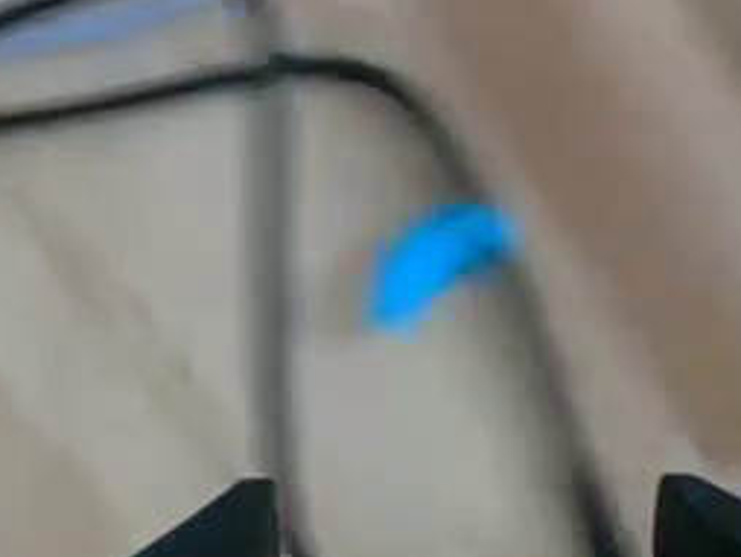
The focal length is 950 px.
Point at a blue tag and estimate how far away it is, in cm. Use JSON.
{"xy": [441, 261], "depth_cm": 20.4}
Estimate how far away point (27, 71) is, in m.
0.21
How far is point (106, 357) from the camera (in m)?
0.23
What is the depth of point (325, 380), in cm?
22.4
